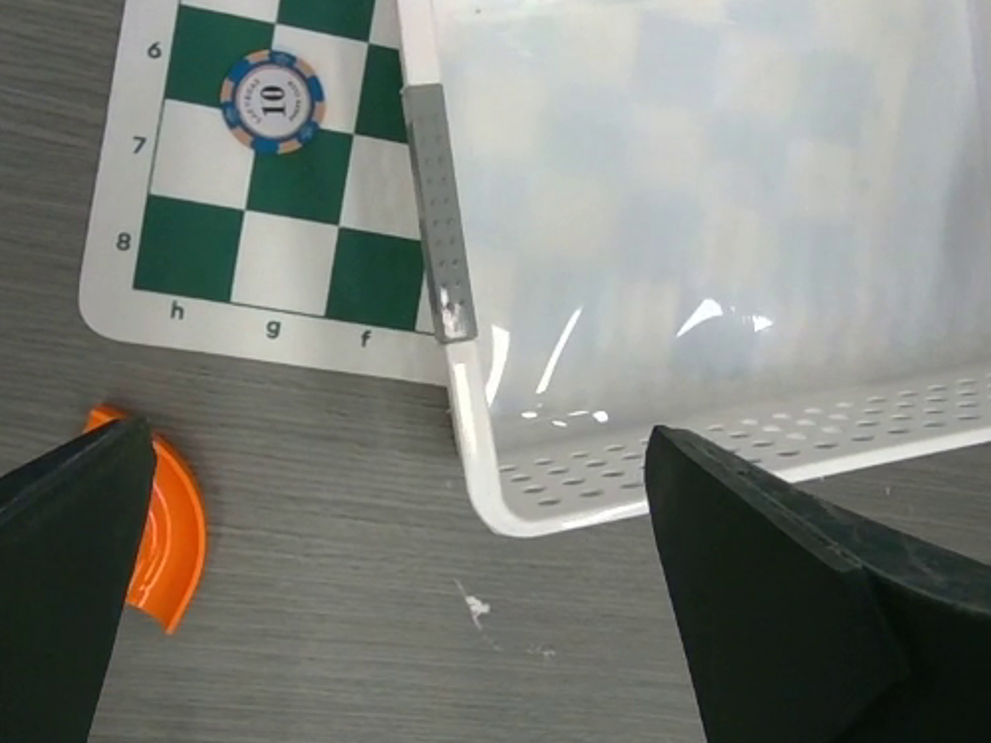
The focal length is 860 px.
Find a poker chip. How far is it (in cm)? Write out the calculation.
Pixel: (273, 88)
Edges: (221, 102), (324, 102)
Size in the image = 324 - 221 = 103 px
Real size ~ 4.0 cm
Depth = focal length * real size / size in the image = 860 * 4.0 / 103 = 33.4 cm
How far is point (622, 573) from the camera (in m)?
0.368
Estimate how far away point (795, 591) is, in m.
0.093
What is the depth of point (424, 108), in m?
0.260
